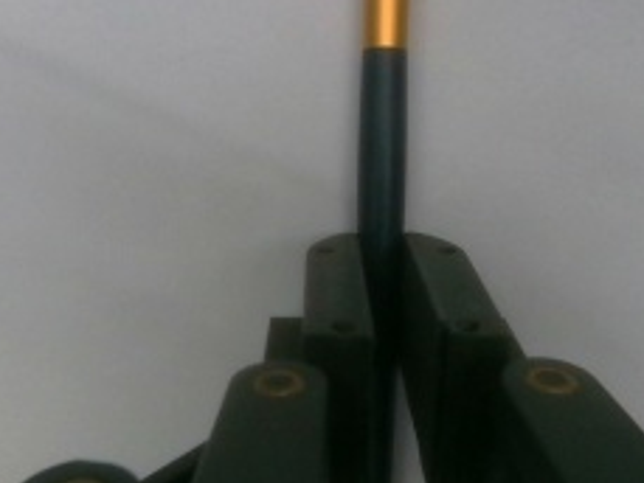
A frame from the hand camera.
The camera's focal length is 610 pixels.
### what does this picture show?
a dark robot gripper is holding a slim dark stick with a shiny gold section, against a plain pale grey surface.

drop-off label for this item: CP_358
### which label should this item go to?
CP_358

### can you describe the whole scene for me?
two dark gripper fingers come up from the bottom of the view and close around a thin, dark rod with a gold-coloured part at the top. the background is a plain, light grey surface with nothing else on it. the image is a bit soft and dim.

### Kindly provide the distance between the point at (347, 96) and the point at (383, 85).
about 1.2 cm

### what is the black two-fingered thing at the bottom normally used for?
it's used for gripping and picking up objects.

